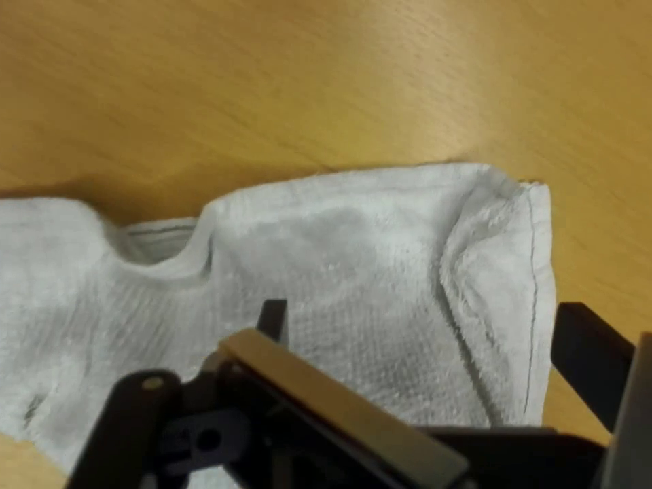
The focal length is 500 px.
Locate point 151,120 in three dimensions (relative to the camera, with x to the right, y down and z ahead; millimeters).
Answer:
(-85, -60, 243)

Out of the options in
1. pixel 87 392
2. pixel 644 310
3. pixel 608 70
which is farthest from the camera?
pixel 644 310

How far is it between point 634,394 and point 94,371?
0.219 m

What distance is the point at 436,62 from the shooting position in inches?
10.30

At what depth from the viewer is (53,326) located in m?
0.241

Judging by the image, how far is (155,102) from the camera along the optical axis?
0.793 ft

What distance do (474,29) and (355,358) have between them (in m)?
0.183

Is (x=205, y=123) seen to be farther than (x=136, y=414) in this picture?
Yes

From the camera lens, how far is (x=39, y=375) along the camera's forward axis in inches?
9.41

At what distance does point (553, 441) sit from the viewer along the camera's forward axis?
0.087 m

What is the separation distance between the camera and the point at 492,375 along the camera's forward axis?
274mm

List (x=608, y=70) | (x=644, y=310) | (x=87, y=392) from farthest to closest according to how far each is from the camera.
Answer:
(x=644, y=310)
(x=608, y=70)
(x=87, y=392)

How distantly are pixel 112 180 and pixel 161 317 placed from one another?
72 millimetres

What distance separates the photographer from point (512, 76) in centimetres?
27.1

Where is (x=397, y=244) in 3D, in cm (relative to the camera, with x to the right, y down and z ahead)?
(3.9, 0.0, 27.3)

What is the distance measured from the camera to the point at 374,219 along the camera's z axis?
26.8 centimetres

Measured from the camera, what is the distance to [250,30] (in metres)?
0.242

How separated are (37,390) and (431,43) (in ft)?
0.856

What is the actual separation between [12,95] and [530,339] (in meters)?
0.297

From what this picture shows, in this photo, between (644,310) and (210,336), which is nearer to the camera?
(210,336)

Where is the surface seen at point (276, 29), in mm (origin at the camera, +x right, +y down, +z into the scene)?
(-24, -105, 244)

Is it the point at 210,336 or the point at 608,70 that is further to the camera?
the point at 608,70

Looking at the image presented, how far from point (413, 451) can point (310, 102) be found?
20.5cm
